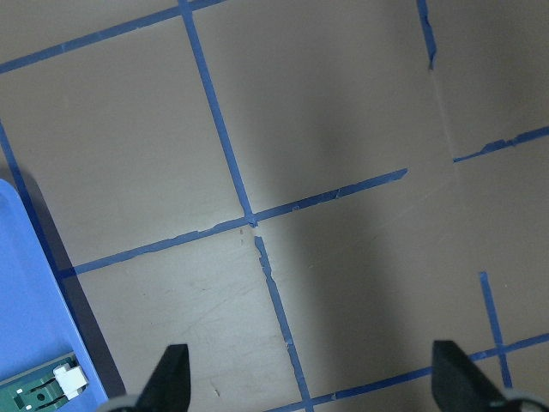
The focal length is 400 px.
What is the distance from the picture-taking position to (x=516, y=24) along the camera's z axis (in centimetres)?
41.0

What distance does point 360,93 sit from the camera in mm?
426

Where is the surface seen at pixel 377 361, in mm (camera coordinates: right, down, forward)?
(122, 195, 504)

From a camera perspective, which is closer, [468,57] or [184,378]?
[184,378]

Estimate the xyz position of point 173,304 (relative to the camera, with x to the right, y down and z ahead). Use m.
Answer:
(-0.129, 0.118, 0.482)

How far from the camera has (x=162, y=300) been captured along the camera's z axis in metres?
0.481

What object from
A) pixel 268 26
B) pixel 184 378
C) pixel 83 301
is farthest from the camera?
pixel 83 301

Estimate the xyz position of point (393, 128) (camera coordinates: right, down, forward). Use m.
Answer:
(0.122, -0.085, 0.435)

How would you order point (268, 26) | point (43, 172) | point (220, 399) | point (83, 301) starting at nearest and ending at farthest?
point (268, 26), point (43, 172), point (83, 301), point (220, 399)

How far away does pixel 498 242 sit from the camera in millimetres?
468

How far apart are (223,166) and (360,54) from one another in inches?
7.36

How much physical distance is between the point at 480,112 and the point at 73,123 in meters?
0.439

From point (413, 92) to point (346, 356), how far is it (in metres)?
0.323

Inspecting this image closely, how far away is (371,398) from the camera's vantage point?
0.515m

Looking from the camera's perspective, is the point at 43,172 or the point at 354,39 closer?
the point at 354,39

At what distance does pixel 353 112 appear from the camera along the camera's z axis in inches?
16.94

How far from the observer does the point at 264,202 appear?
0.454m

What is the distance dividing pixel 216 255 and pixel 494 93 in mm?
354

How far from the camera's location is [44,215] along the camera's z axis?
45.5cm

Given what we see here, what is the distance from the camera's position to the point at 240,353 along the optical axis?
498 mm

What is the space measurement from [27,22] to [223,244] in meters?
0.306

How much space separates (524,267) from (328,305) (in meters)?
0.238
